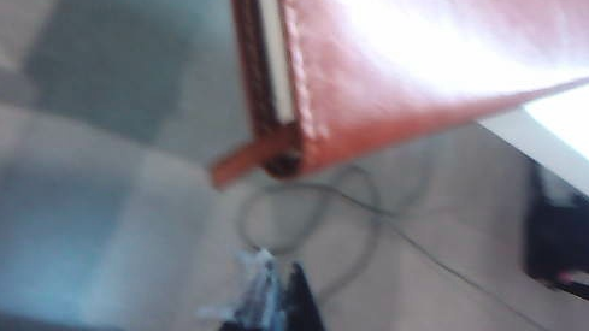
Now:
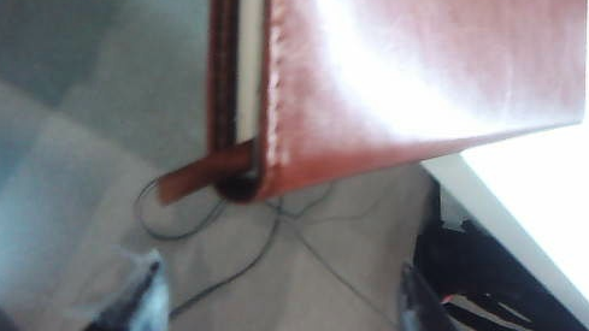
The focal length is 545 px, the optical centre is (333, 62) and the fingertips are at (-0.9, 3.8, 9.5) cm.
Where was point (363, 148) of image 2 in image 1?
[406, 113]
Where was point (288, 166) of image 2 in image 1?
[330, 139]
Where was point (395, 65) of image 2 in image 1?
[427, 28]
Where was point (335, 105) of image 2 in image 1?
[367, 74]
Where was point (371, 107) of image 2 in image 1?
[407, 72]
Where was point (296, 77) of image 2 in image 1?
[322, 53]
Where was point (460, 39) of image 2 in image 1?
out of view
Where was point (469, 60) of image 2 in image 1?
[510, 13]
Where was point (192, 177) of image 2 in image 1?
[241, 163]
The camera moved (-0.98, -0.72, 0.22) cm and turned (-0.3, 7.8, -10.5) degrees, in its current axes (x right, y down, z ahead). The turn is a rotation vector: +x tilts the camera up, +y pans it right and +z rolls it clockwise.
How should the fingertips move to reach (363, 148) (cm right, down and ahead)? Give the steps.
Same point in image 1: (406, 113)
Lens distortion: small
With the camera's turn undone = (406, 113) rotated by (0.3, -7.8, 10.5) degrees = (322, 115)
Shift in x = 322 - 363 = -41 px
Pixels from centre = 322 - 333 = -11 px
Depth = (focal length * move right - pixels from centre * move ahead) / shift = (545 * (-0.98) - (-11) * 0.22) / (-41) = (-534.1 - (-2.42)) / (-41) = -531.68 / (-41) = 13.0 cm
Right of the camera = (x - centre x) * depth / focal length = (363 - 333) * 13.0 / 545 = 0.7 cm
Down from the camera = (y - centre y) * depth / focal length = (148 - 62) * 13.0 / 545 = 2.1 cm
Offset = (right, down, depth) - fingertips = (0.7, 2.1, 13.0) - (-0.9, 3.8, 9.5) = (1.6, -1.7, 3.5) cm
Between the fingers? no
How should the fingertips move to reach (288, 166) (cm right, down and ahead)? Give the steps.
Same point in image 1: (330, 139)
Lens distortion: small
With the camera's turn undone = (330, 139) rotated by (0.3, -7.8, 10.5) degrees = (242, 128)
Shift in x = 242 - 288 = -46 px
Pixels from centre = 242 - 333 = -91 px
Depth = (focal length * move right - pixels from centre * move ahead) / shift = (545 * (-0.98) - (-91) * 0.22) / (-46) = (-534.1 - (-20.02)) / (-46) = -514.08 / (-46) = 11.2 cm
Right of the camera = (x - centre x) * depth / focal length = (288 - 333) * 11.2 / 545 = -0.9 cm
Down from the camera = (y - centre y) * depth / focal length = (166 - 62) * 11.2 / 545 = 2.1 cm
Offset = (right, down, depth) - fingertips = (-0.9, 2.1, 11.2) - (-0.9, 3.8, 9.5) = (0.0, -1.7, 1.7) cm
Between the fingers? no
